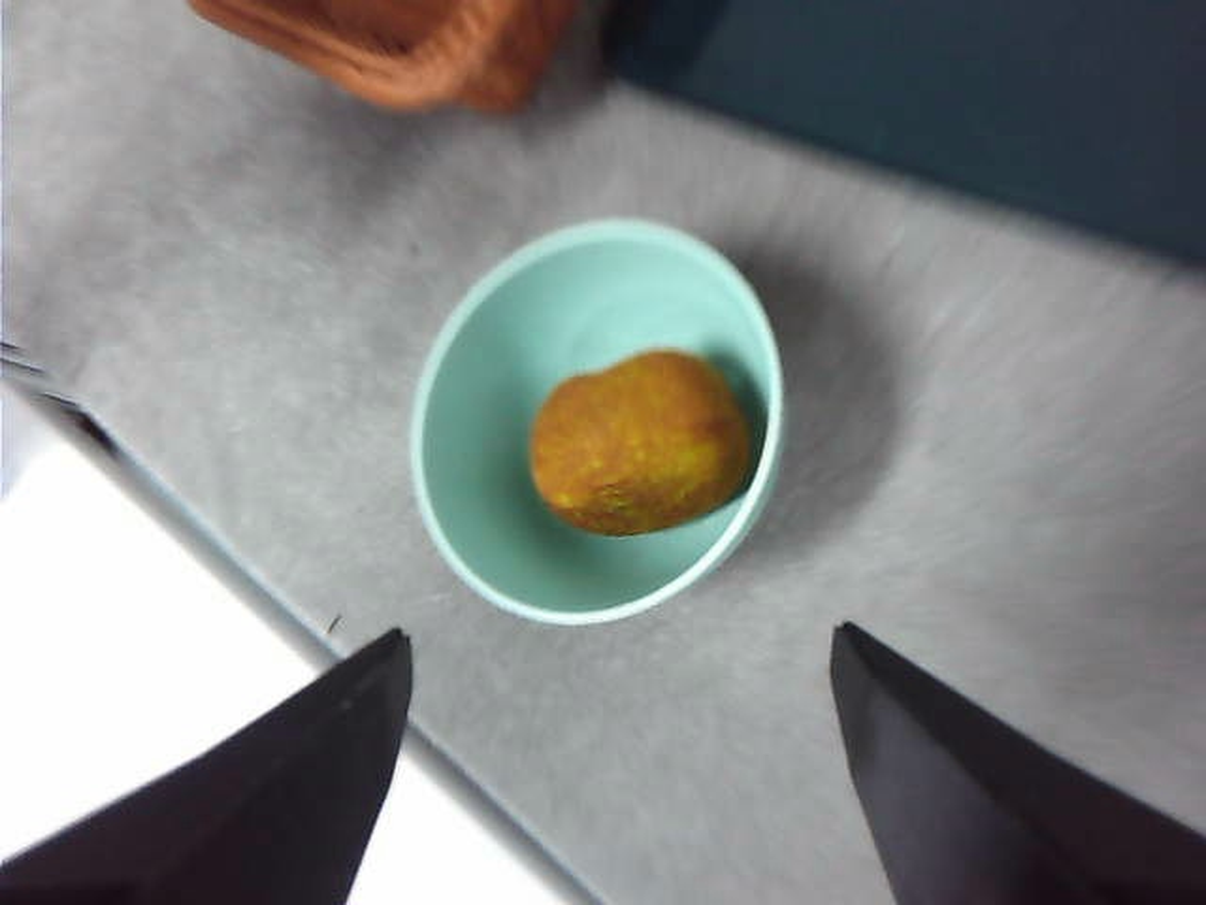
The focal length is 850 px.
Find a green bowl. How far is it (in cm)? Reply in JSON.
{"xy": [596, 293], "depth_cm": 27.9}
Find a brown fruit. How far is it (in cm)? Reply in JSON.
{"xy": [637, 442], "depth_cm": 24.8}
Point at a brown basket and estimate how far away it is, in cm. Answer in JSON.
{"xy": [424, 65], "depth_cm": 29.6}
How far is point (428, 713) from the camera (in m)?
0.311
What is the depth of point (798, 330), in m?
0.284
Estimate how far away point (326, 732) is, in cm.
9.4
